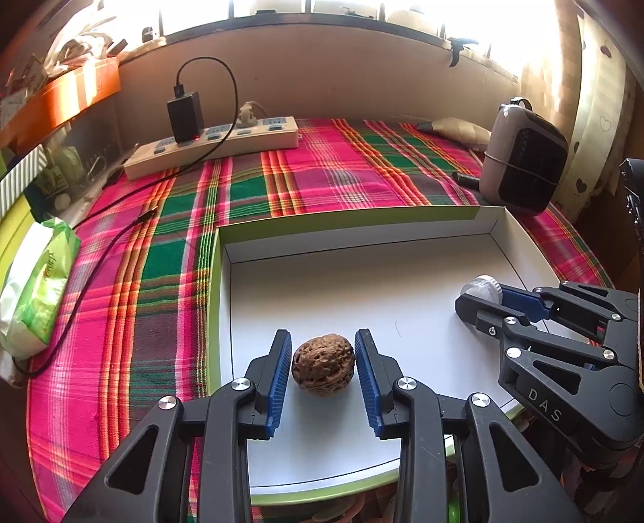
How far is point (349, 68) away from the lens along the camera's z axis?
0.34 m

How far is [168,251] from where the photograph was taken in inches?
6.90

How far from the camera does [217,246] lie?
0.14 metres

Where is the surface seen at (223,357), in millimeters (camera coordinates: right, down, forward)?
(-52, 45, 120)

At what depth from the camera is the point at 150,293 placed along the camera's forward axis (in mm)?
150

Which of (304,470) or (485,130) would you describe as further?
(485,130)

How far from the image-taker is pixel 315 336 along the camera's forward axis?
13.8 cm

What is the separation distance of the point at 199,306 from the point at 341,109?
444mm

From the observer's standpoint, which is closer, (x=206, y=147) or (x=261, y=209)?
(x=261, y=209)

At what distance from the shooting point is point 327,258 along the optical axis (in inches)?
6.84

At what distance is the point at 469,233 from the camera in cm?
19.6

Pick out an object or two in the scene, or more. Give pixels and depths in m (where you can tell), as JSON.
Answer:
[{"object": "shallow green-edged box lid", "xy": [362, 290], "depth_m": 0.159}, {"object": "power strip", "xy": [249, 142], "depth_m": 0.276}, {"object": "jar", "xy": [481, 287], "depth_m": 0.135}, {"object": "tissue pack", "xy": [36, 282]}, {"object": "plaid cloth", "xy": [322, 173], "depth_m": 0.250}, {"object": "brown walnut", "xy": [323, 371], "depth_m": 0.100}]

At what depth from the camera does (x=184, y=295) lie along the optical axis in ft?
0.50

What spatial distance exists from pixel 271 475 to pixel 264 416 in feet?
0.19

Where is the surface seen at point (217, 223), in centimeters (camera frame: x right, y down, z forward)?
(-8.9, -4.3, 19.6)

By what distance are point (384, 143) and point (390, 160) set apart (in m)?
0.07

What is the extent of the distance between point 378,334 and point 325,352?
5.0cm

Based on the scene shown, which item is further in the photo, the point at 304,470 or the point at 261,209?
the point at 261,209
